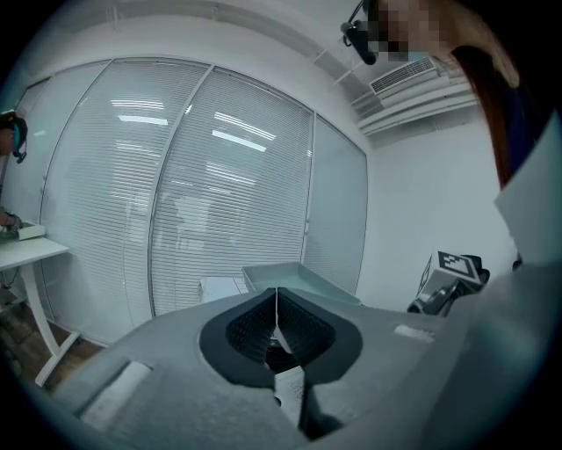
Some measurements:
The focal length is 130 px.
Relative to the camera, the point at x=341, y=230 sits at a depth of 129.8 centimeters.
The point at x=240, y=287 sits 63.4 centimeters from the camera.
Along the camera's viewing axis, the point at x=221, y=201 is 77.3 centimeters out.
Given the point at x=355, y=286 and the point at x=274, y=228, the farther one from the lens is the point at x=355, y=286.
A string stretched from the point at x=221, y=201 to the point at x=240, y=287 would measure 51.2 centimeters.
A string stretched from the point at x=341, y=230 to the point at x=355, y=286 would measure 83.6 centimeters.
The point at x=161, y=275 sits 59.9 centimeters from the camera.
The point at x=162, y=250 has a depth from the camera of 60.8 centimeters.
